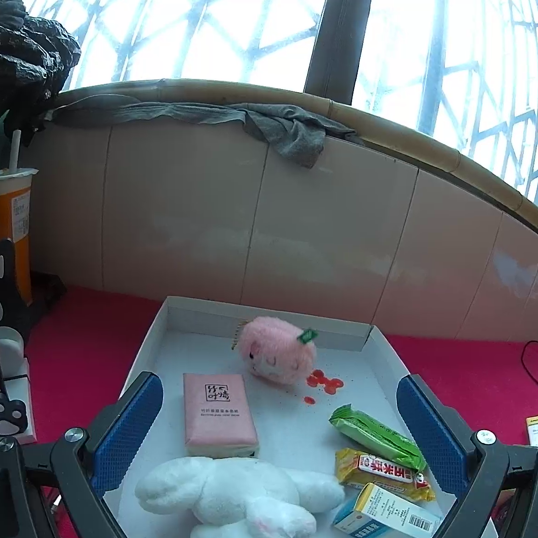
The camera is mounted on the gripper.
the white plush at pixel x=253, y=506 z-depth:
4 inches
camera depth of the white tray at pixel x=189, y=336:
12 inches
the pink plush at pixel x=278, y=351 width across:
3 inches
